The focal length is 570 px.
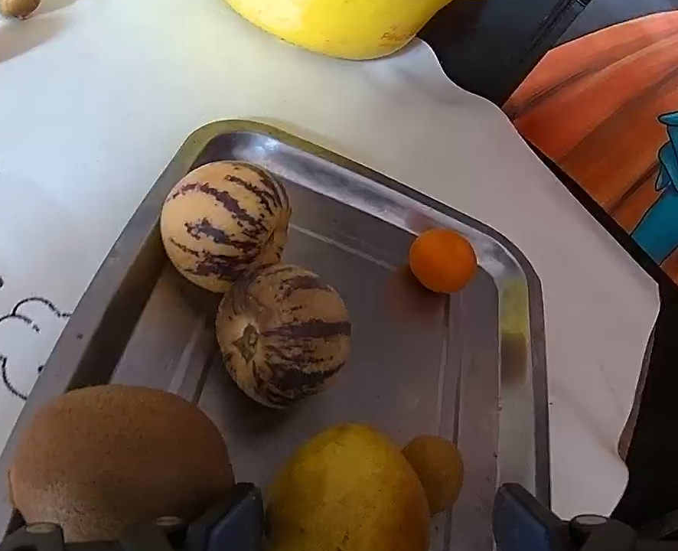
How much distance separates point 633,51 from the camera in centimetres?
58.5

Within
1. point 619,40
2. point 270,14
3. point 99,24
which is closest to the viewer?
point 99,24

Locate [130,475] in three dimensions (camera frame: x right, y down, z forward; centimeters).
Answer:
(-4.9, 4.5, 12.0)

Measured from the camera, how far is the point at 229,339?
19.7 centimetres

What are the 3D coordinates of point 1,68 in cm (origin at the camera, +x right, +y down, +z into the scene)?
(-18.7, -12.1, 25.9)

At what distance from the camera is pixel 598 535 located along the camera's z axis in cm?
8.4

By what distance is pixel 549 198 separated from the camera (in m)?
0.436

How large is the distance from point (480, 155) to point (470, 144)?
12mm

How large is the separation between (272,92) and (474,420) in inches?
9.17

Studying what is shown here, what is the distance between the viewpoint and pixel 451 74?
72.6cm

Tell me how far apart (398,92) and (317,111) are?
3.78 inches

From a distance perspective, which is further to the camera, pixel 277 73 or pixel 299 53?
pixel 299 53

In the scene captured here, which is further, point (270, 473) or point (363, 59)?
point (363, 59)

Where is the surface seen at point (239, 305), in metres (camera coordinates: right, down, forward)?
(-0.034, 0.010, 0.195)

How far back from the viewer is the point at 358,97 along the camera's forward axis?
390mm

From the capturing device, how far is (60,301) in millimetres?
199

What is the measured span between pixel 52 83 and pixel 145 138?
0.223 feet

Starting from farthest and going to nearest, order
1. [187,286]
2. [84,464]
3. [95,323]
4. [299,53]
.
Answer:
[299,53] → [187,286] → [95,323] → [84,464]

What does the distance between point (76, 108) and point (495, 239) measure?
242 mm

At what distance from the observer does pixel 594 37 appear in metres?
0.603

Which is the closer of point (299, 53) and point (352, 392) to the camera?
point (352, 392)

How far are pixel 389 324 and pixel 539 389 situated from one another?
0.260 feet

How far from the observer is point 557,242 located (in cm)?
39.8
